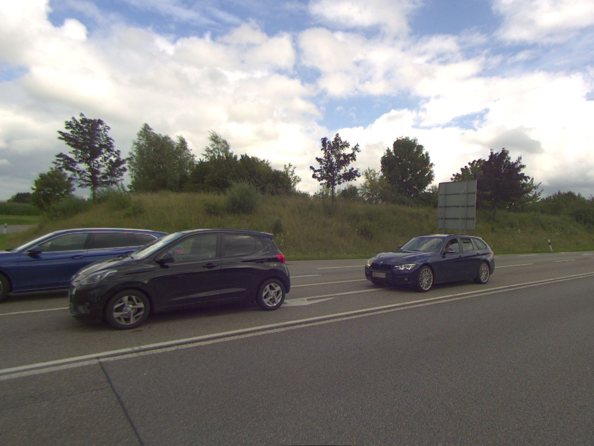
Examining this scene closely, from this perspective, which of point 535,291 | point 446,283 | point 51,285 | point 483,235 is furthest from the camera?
point 483,235

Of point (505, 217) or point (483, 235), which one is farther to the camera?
point (505, 217)

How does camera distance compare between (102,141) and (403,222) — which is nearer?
(403,222)

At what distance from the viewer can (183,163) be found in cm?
4406

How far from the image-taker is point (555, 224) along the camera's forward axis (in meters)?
44.3

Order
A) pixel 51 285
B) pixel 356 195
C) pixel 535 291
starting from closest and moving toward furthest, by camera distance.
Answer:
pixel 51 285 → pixel 535 291 → pixel 356 195

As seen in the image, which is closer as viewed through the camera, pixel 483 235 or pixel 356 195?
pixel 483 235

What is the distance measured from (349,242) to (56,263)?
19.6 meters

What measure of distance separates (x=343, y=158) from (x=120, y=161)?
2079cm

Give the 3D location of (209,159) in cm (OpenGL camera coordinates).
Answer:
(-870, 612, -3732)

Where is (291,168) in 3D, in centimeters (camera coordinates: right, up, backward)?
(-52, 524, -3655)

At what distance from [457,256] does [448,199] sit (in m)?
22.4

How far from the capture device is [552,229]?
41.5 metres

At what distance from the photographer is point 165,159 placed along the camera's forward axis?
42994mm

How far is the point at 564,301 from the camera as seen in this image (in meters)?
7.39

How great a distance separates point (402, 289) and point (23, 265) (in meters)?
8.26

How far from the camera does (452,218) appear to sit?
98.9 ft

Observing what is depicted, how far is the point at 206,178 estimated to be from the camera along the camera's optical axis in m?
36.4

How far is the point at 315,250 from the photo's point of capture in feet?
78.8

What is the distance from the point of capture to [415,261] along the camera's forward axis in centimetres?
904

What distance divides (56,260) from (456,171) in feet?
167

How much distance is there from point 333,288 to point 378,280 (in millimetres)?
1723

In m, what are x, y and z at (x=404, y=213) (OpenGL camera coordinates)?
(9.85, 0.79, -32.92)
